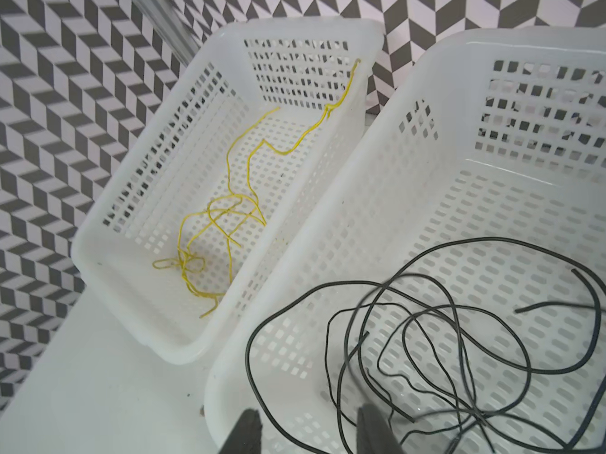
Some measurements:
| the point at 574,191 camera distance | 275 mm. |
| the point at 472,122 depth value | 296 mm. |
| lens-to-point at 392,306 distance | 287 mm. |
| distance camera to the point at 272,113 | 481 mm. |
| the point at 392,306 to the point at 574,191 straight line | 181 mm. |
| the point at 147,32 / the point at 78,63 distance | 117 mm. |
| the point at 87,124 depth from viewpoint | 477 mm. |
